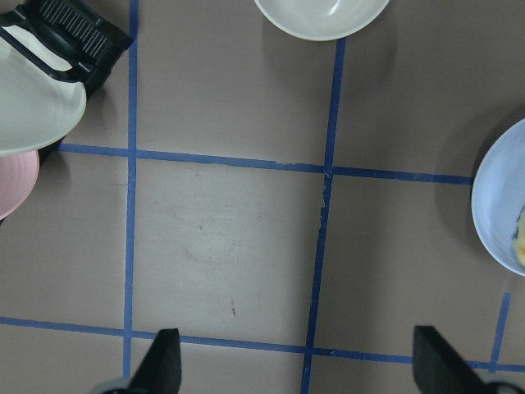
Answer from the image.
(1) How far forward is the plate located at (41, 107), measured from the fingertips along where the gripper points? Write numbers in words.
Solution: Twenty-seven centimetres
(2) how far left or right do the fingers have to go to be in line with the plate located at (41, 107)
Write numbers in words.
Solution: Left by twenty-six centimetres
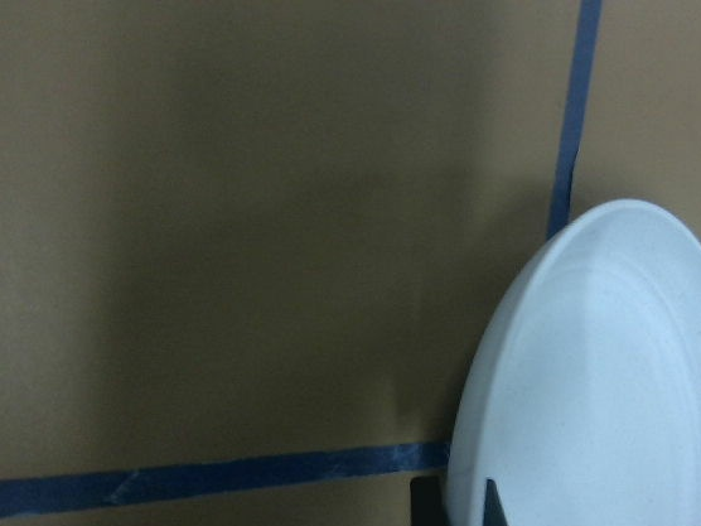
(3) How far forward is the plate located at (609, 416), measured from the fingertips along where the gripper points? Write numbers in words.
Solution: Six centimetres
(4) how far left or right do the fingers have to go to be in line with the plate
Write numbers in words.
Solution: Right by six centimetres
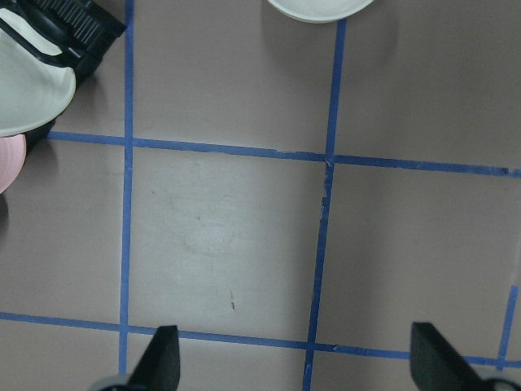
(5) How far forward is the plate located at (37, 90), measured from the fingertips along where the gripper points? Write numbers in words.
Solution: Twenty-six centimetres
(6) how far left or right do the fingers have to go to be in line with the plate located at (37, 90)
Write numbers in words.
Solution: Left by twenty-five centimetres
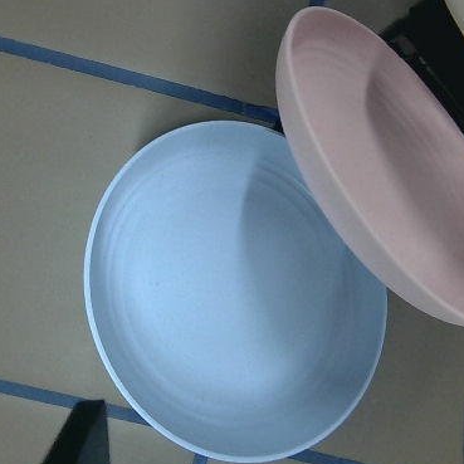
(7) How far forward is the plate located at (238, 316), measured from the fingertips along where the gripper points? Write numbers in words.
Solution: Twenty-two centimetres
